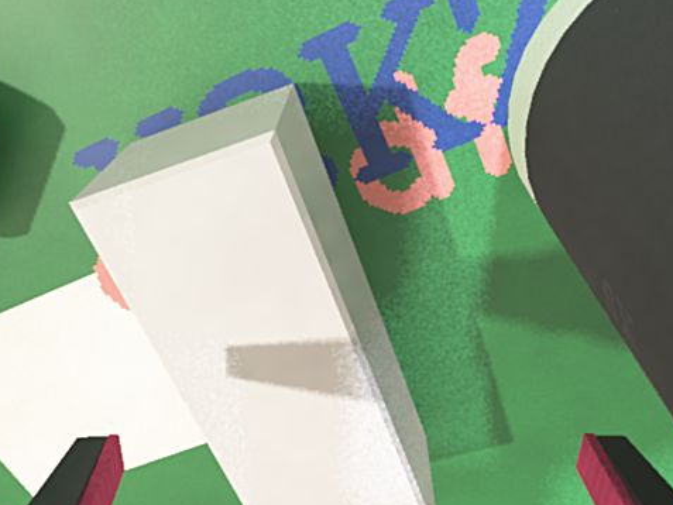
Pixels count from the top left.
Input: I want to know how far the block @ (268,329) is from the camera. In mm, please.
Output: 112 mm or so.
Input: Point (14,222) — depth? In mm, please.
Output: That's 143 mm.
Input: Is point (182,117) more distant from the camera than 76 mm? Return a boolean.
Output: true
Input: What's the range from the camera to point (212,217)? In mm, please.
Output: Its depth is about 103 mm.
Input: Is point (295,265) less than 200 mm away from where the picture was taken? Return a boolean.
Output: true
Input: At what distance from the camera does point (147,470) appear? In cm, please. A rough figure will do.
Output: Roughly 17 cm from the viewpoint.
